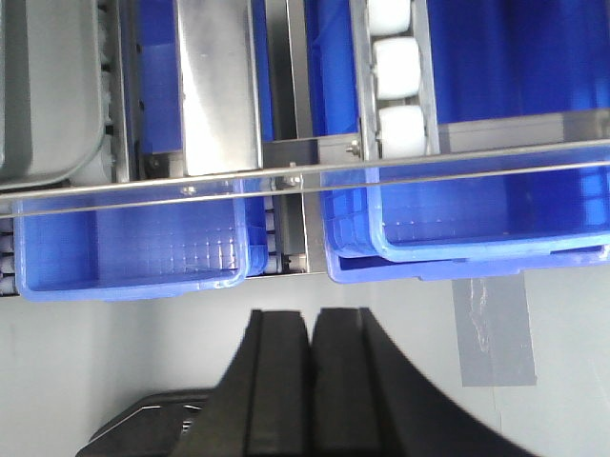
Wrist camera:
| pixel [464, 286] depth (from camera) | 1.09 m. |
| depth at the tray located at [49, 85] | 0.25 m. |
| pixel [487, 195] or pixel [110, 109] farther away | Pixel [487, 195]. |
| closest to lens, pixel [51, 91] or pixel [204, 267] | Pixel [51, 91]. |
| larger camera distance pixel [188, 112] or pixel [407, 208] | Pixel [407, 208]. |
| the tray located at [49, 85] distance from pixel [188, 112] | 0.08 m. |
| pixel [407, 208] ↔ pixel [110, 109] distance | 0.59 m. |
